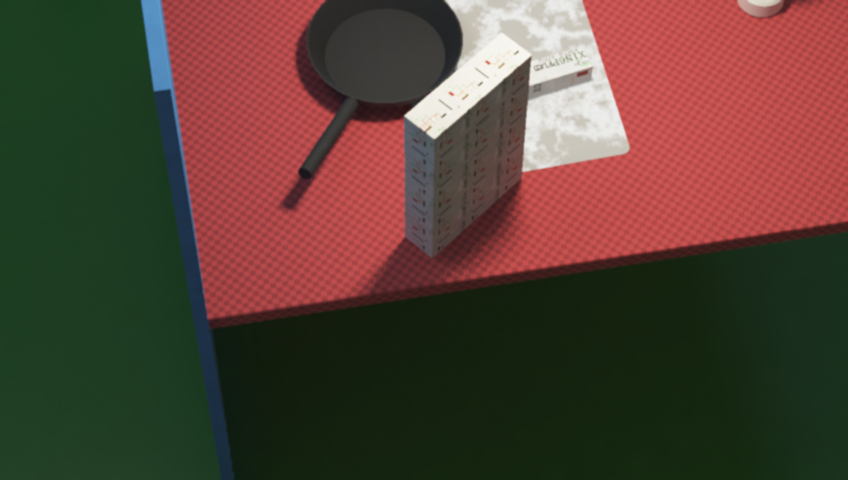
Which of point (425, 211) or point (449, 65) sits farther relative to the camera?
point (449, 65)

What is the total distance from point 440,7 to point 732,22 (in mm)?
459

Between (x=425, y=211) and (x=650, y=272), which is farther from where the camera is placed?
(x=650, y=272)

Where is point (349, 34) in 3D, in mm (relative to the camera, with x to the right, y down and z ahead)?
(-116, -320, 3269)

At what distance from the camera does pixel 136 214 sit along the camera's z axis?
383.5 centimetres

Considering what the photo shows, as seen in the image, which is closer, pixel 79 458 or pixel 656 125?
pixel 656 125

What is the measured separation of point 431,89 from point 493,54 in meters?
0.300

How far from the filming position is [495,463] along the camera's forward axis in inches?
140.54

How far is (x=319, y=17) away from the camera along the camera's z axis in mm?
3245

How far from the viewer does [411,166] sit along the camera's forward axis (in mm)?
2905

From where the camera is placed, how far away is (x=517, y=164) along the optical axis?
3.085m

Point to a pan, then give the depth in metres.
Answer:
(379, 56), 3.247 metres

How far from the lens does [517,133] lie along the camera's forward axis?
9.880 feet

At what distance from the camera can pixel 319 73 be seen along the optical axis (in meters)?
3.178

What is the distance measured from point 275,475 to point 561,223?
77.5 centimetres

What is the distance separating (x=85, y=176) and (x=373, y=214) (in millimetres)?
960

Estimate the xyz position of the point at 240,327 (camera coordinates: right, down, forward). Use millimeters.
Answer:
(-324, 154, 3709)

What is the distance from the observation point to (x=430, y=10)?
3.273m
